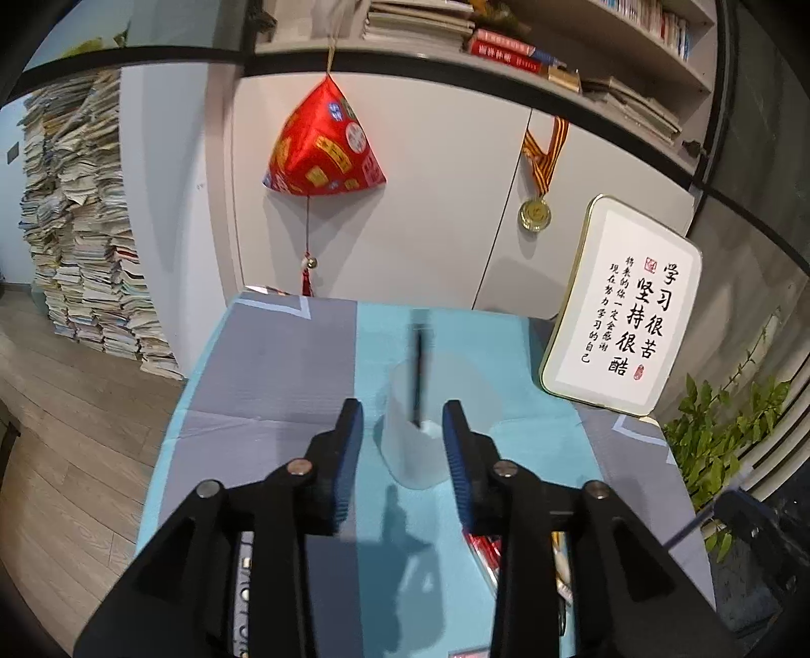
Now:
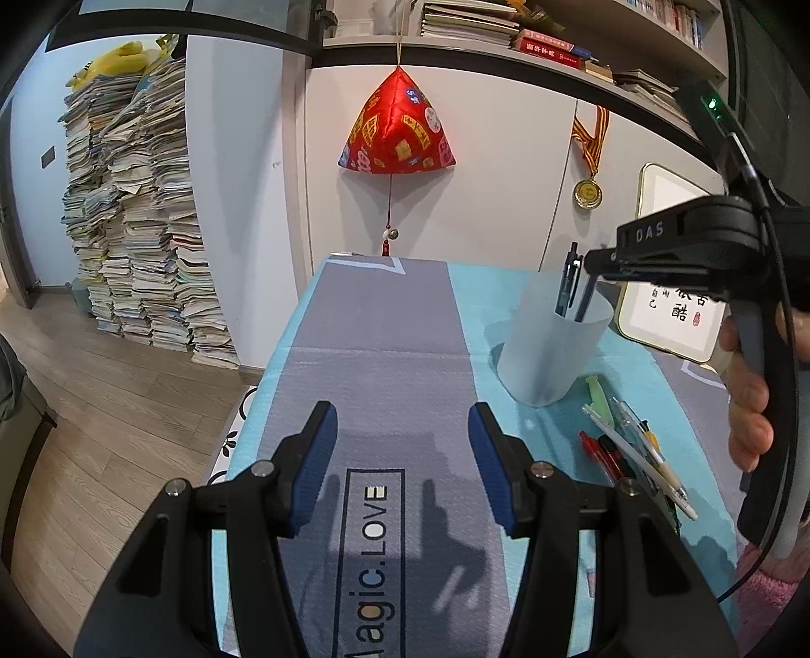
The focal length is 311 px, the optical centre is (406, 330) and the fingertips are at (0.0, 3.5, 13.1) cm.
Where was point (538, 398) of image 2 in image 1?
[418, 483]
